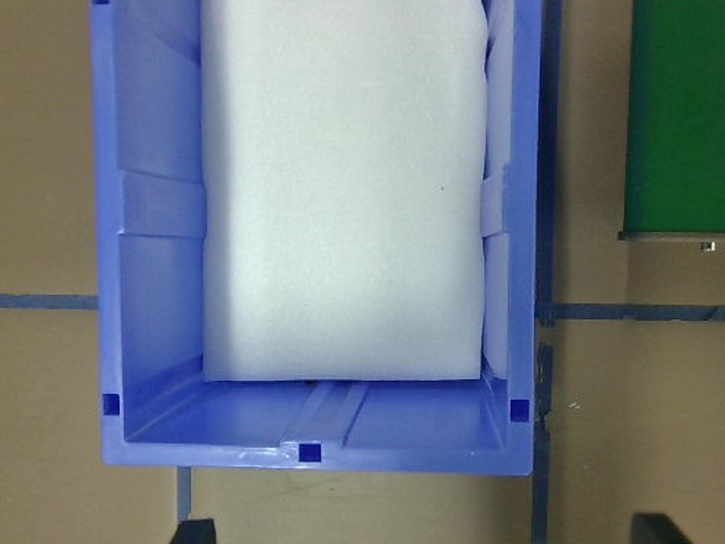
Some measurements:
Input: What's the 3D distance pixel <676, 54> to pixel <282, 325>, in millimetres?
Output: 262 mm
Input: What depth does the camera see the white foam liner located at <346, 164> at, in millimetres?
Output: 406 mm
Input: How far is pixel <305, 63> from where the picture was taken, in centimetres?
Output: 40.5 cm
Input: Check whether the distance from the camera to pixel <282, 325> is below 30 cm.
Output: no
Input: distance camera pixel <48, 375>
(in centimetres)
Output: 46.5 cm
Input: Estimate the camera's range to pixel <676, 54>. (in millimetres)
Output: 345 mm
